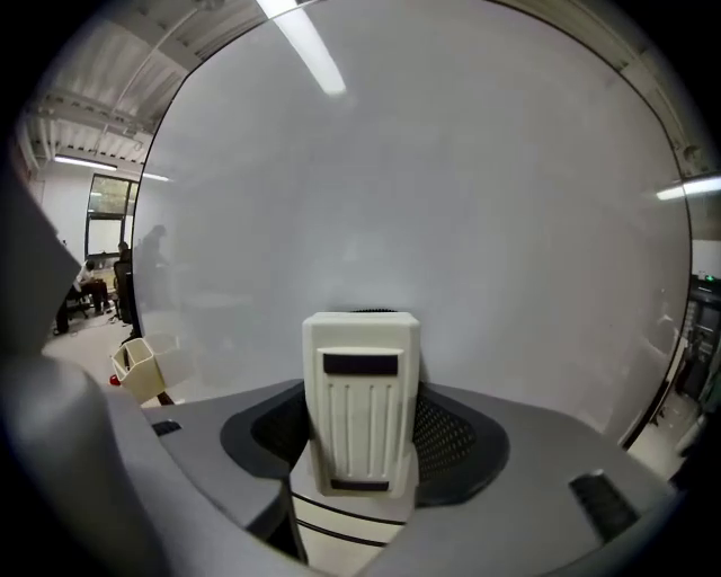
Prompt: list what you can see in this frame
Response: A big whiteboard, a white ribbed block between grey gripper jaws, a cream holder, ceiling lights, a window and people in the background.

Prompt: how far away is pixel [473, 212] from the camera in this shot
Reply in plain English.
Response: From the lens, pixel [473, 212] is about 0.091m away.

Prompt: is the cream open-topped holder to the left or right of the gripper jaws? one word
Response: Left

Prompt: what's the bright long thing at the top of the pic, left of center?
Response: a light tube reflection

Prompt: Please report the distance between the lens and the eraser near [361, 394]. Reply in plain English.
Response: In this image, the depth of the eraser near [361, 394] is roughly 0.072m.

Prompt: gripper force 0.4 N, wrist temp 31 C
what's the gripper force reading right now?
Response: The gripper force is 0.4 N.

